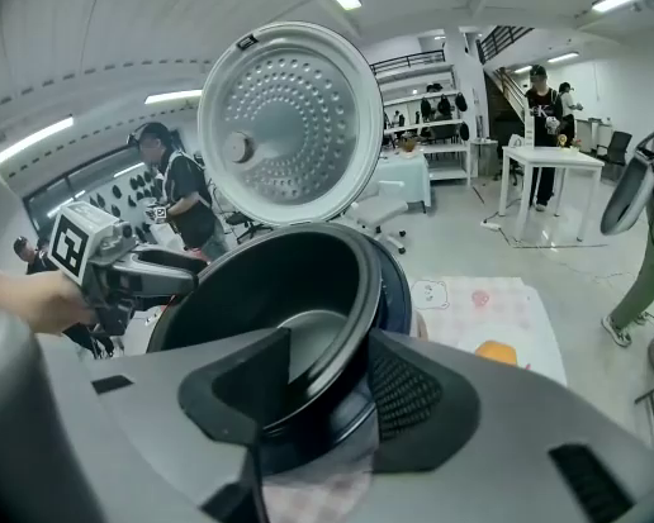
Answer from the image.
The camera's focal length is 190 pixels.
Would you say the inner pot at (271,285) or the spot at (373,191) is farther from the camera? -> The spot at (373,191).
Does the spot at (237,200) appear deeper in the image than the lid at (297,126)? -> Yes.
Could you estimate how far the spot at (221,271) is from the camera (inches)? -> 7.9 in.
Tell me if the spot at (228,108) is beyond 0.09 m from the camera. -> Yes.
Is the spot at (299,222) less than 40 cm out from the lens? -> Yes.
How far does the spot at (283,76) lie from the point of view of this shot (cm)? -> 17.0 cm.
